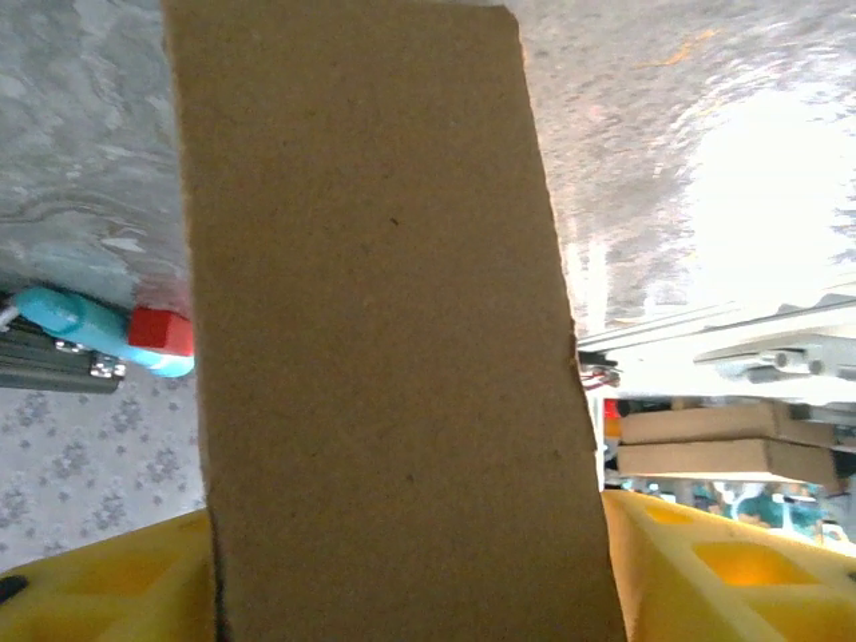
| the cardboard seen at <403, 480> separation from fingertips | 2.7 cm |
